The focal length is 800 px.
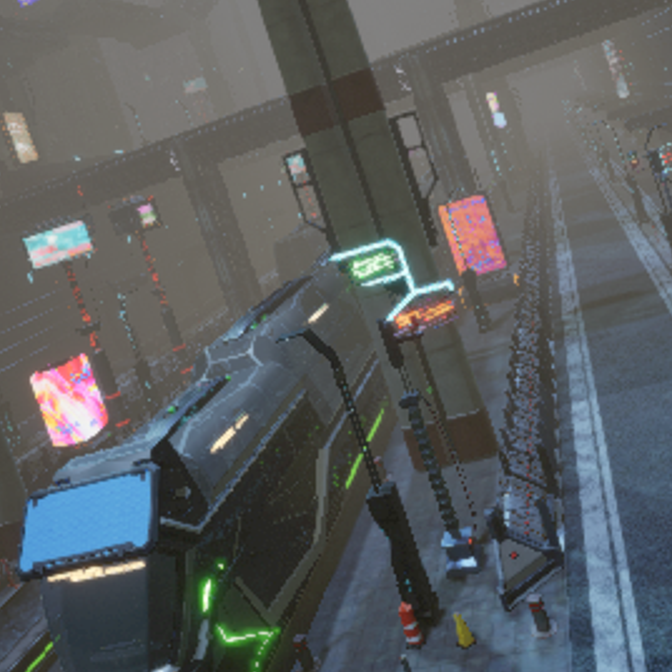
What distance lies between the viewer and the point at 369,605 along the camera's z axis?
1685 centimetres

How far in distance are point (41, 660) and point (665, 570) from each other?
14988 mm

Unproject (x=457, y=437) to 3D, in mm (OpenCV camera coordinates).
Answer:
(3085, 2336, 21083)

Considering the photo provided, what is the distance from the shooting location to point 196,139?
42.0m

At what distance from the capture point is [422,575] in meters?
15.5

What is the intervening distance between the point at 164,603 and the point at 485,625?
5.60 meters

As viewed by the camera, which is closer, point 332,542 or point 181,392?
point 332,542

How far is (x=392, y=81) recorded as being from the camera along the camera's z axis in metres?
38.7

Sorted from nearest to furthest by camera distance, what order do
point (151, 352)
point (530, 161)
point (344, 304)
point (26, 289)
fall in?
point (344, 304) < point (26, 289) < point (151, 352) < point (530, 161)

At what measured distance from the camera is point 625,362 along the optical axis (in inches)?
940

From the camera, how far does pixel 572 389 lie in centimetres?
2331

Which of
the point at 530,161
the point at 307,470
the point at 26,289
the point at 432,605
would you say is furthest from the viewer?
the point at 530,161

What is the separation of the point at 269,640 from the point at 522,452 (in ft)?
20.5

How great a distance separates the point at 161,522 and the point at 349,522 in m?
10.1

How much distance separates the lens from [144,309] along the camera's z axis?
60532 millimetres

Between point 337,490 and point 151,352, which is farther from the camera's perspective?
point 151,352

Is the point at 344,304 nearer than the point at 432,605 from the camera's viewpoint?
No

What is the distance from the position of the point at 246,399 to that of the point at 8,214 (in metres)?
32.3

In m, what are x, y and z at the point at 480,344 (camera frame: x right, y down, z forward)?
(5.39, 0.07, 30.43)

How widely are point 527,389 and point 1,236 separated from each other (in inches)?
1454

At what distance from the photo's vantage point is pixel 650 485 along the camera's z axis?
17236 millimetres

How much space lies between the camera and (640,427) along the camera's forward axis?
1974 centimetres

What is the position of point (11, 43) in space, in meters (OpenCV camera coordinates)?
(-23.02, -20.83, 54.16)
